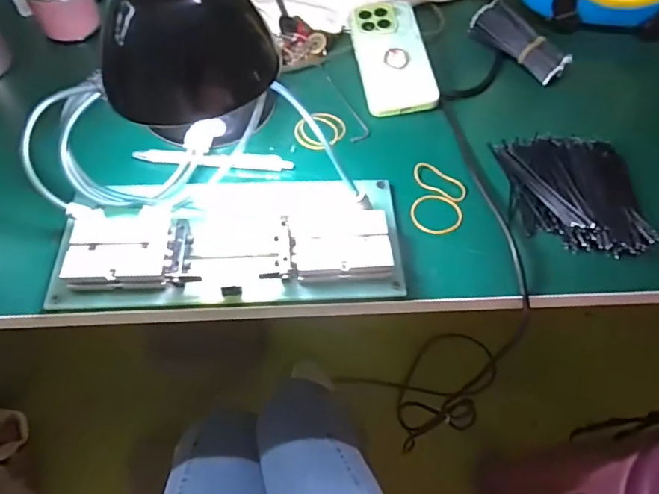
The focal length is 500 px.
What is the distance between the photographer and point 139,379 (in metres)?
1.04

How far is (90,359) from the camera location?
1.00 meters

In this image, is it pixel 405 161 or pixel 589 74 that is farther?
pixel 589 74

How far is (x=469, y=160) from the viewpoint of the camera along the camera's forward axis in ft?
1.61

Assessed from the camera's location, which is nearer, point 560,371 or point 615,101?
point 615,101

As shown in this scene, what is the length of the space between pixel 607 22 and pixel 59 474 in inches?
47.20

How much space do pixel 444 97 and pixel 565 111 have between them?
12.42 inches

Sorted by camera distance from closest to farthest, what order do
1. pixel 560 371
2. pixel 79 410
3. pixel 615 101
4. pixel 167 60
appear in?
pixel 167 60 → pixel 615 101 → pixel 79 410 → pixel 560 371

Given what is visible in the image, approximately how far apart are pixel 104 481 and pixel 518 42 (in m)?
1.07

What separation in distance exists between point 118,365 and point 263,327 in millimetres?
306

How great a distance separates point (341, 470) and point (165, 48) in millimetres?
447

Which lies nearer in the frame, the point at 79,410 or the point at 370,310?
the point at 370,310

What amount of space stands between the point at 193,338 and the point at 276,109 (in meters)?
0.69

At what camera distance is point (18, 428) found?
2.964 feet

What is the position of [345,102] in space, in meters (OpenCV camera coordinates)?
(0.017, -0.154, 0.527)

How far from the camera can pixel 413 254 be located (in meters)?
0.42

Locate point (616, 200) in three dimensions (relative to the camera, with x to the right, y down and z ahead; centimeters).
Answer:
(26.5, -4.3, 45.7)

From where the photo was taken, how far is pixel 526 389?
122.1 cm

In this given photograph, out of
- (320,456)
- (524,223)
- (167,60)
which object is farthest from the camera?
(320,456)

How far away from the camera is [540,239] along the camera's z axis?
0.44 m

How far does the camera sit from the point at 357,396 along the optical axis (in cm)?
109.7

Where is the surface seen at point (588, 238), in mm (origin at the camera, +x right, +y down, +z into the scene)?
(226, -7, 432)

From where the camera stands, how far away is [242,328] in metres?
1.08
